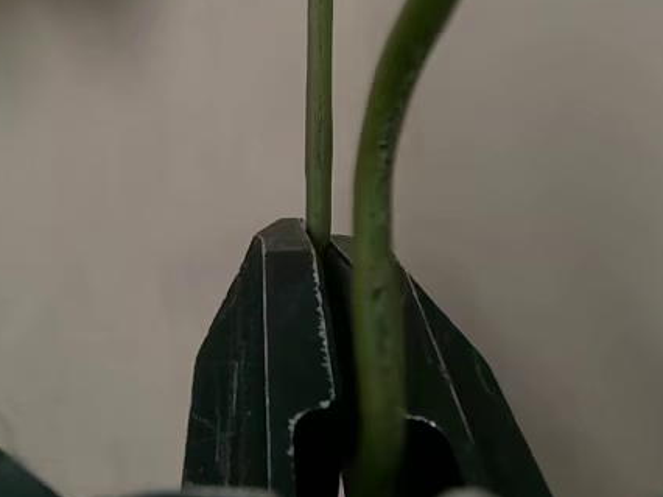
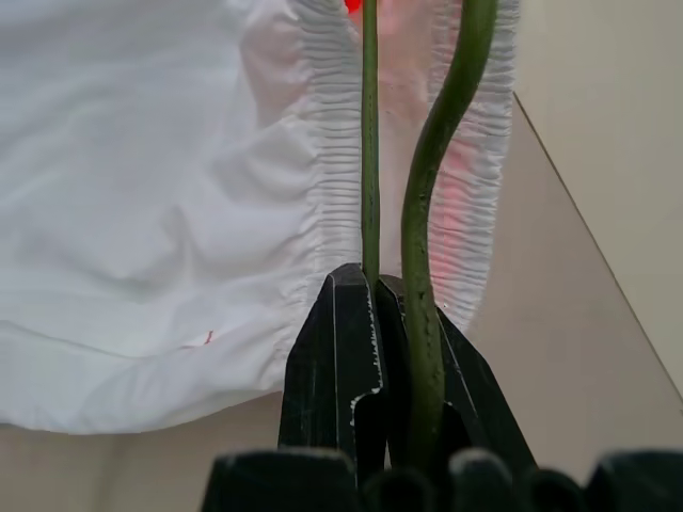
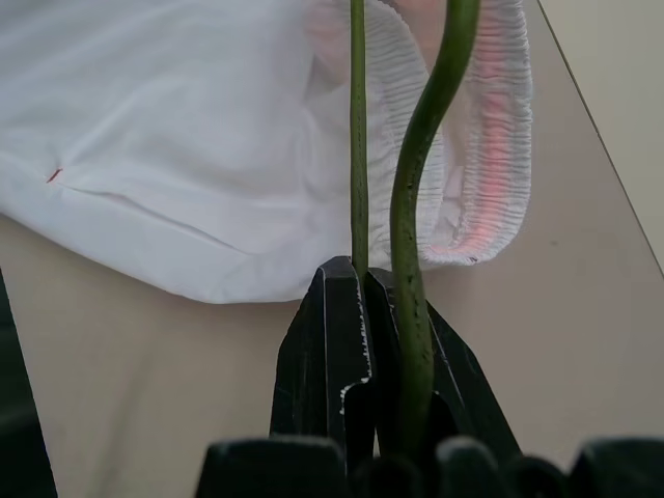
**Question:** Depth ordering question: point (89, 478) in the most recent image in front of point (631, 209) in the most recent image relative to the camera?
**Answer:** yes

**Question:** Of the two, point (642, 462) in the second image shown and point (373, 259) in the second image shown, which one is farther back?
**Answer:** point (373, 259) in the second image shown

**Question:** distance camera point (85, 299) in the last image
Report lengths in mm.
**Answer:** 197mm

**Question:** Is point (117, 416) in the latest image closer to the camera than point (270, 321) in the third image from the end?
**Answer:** no

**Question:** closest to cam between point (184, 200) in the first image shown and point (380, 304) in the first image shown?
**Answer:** point (380, 304) in the first image shown

